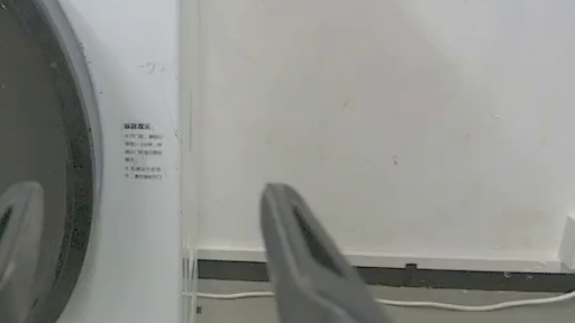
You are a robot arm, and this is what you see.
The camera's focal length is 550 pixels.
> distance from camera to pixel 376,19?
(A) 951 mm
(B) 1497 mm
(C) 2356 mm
A
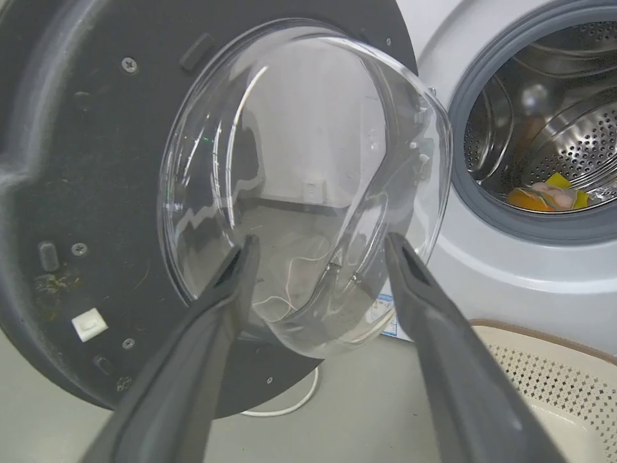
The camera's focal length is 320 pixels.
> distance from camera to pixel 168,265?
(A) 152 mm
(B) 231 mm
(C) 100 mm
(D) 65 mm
B
